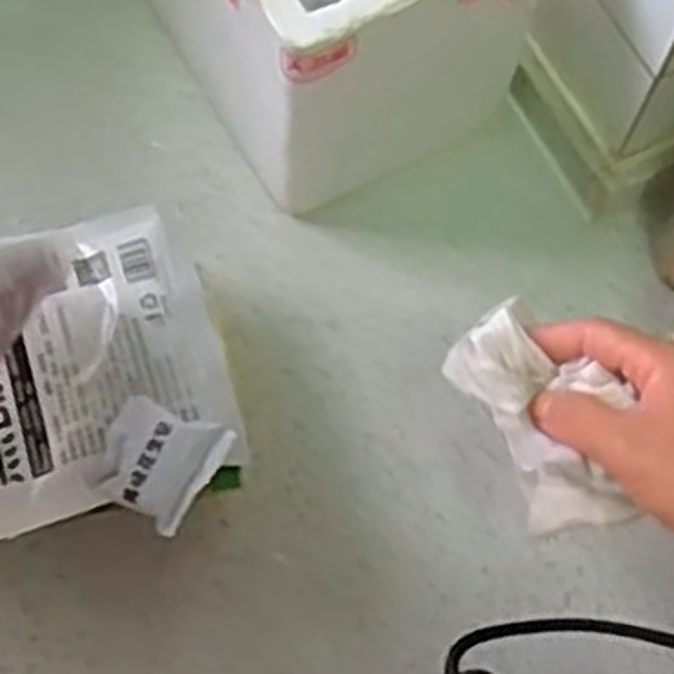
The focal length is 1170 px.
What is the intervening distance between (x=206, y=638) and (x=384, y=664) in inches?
3.43

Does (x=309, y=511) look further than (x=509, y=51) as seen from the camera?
No

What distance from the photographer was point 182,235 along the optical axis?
2.134ft

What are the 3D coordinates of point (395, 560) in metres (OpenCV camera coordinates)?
(0.029, 0.112, 0.587)

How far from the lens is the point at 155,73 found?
2.261 feet

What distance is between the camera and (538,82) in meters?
0.663

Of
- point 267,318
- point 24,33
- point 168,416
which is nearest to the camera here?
point 168,416

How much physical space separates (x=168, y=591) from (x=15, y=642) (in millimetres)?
76

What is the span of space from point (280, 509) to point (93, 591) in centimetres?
10.1

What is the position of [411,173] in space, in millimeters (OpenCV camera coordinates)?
(42, -93, 661)

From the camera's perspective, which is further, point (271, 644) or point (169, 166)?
point (169, 166)

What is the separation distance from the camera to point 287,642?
569 mm

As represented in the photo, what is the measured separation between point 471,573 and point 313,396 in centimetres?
12.2

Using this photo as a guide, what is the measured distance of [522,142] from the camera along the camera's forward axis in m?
0.680

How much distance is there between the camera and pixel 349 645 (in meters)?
0.569

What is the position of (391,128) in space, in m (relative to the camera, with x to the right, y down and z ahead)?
(0.031, -0.118, 0.654)

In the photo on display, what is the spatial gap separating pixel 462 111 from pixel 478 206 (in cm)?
5.4

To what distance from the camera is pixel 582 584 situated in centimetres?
58.7

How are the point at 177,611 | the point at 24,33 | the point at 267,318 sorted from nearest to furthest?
the point at 177,611 → the point at 267,318 → the point at 24,33

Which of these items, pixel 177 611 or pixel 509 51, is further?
pixel 509 51

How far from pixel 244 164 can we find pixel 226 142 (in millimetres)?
18

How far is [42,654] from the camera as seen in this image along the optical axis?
560mm

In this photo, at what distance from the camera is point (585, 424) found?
46.4 centimetres
